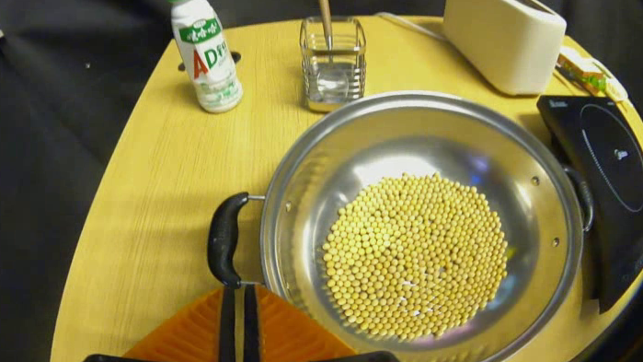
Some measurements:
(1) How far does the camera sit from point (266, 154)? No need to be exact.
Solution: 0.32 m
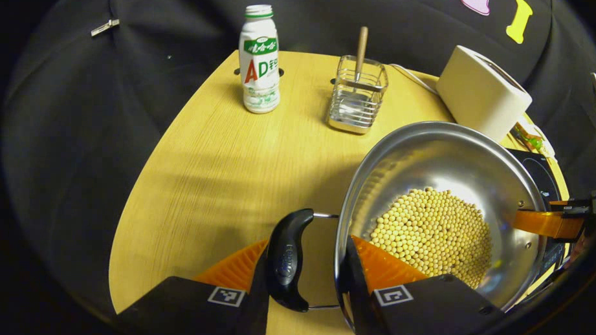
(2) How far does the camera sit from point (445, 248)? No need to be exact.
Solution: 0.17 m
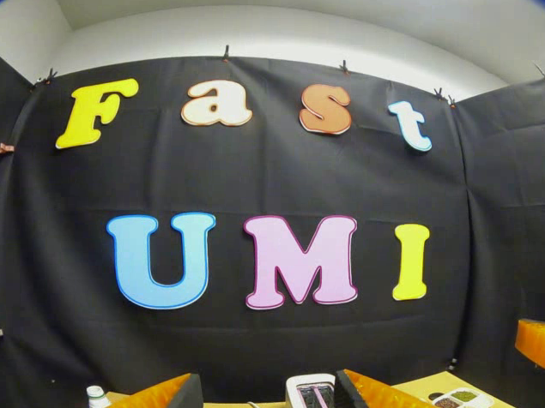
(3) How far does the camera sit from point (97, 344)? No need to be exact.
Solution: 0.48 m
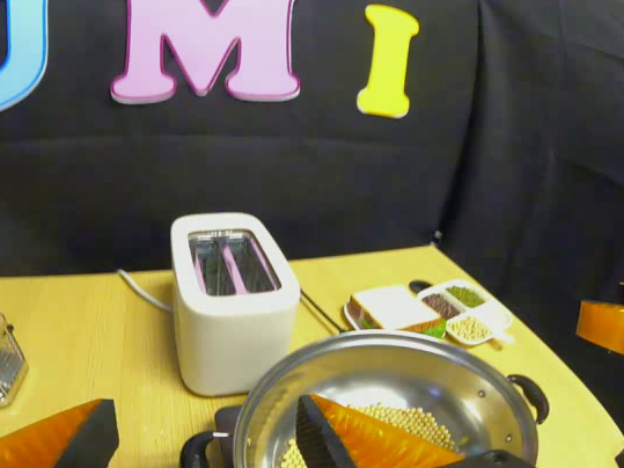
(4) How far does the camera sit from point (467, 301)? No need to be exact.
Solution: 0.51 m
